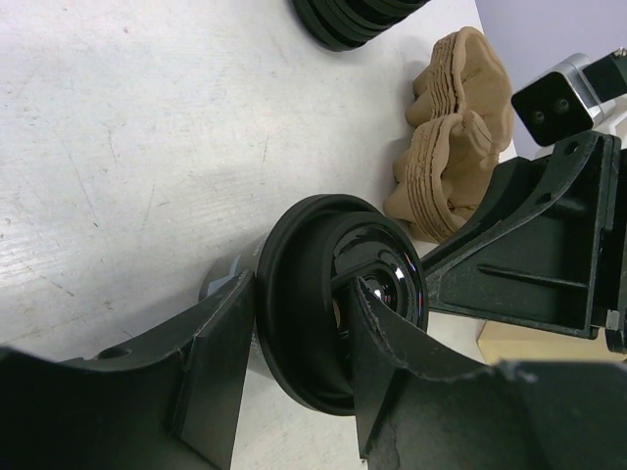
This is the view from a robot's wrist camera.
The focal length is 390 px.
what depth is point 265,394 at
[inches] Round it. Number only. 9
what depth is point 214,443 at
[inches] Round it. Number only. 4
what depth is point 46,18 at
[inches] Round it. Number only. 7
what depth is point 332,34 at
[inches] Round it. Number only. 11
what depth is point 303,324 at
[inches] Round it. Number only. 5
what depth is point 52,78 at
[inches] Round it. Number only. 7
